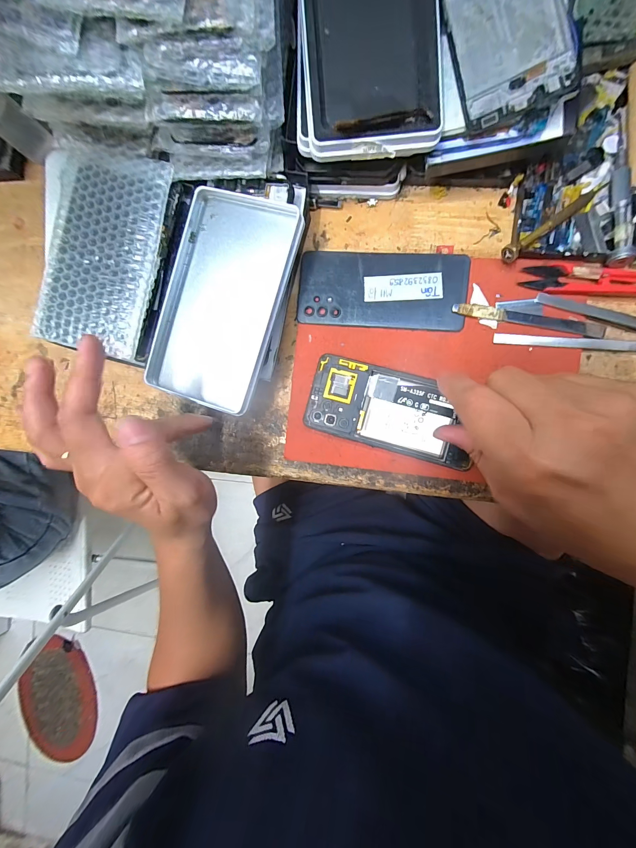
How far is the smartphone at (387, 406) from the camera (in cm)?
28.0
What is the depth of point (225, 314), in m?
0.26
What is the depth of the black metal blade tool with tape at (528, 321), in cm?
26.9
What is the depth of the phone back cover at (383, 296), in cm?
28.6
